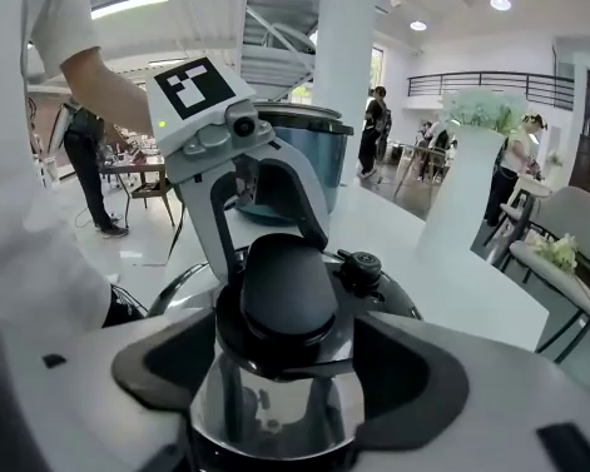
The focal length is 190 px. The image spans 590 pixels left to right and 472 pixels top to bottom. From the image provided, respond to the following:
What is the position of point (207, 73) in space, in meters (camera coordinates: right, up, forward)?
(-0.073, 0.136, 0.117)

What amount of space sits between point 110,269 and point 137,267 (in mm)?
232

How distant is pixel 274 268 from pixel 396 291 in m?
0.085

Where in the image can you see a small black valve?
(362, 269)

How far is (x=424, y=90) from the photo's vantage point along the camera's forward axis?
4.565 m

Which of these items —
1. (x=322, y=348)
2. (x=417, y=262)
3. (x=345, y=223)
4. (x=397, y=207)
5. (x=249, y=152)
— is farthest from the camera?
(x=397, y=207)

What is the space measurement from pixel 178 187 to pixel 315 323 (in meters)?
0.144

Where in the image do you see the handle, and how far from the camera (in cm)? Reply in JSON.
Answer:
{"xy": [289, 282], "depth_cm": 11.9}

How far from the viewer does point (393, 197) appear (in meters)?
2.699

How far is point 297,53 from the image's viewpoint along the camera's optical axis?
81.9cm

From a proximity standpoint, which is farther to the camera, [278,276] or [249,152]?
[249,152]

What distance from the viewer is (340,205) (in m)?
0.521

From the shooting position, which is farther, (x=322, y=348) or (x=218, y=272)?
(x=218, y=272)

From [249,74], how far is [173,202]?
1.831 meters

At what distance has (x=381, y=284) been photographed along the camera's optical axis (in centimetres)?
12.3

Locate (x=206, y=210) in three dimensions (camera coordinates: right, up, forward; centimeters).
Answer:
(-6.8, 1.9, 13.4)

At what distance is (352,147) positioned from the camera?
3.203 feet

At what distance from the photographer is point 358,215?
0.471m

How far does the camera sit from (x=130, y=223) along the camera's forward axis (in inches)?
66.97
